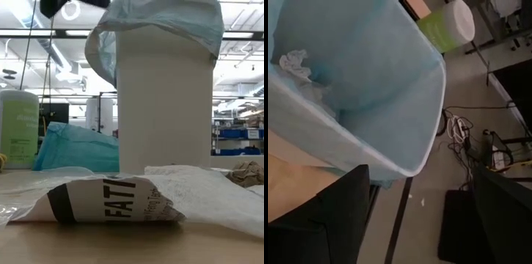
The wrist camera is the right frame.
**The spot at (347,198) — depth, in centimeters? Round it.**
The spot at (347,198) sits about 7 cm away.

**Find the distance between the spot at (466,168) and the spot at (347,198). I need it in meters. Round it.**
Looks like 1.82 m.

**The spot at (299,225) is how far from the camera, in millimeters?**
About 56 mm.

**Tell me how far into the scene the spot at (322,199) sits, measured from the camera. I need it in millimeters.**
About 71 mm from the camera.

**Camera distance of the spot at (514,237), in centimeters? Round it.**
7 cm from the camera.

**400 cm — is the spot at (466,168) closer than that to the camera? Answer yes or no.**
yes

